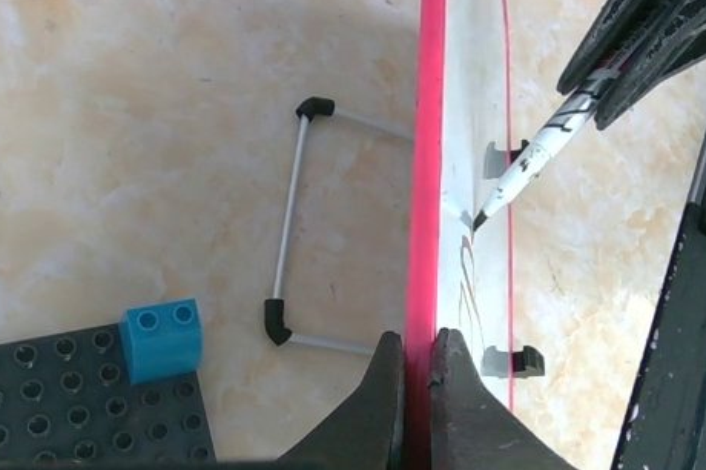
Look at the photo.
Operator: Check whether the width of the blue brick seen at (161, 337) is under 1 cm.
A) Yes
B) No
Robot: B
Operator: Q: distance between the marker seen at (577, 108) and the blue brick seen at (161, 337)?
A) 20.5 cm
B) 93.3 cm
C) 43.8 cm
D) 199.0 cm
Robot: A
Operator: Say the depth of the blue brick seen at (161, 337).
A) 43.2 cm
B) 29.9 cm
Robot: B
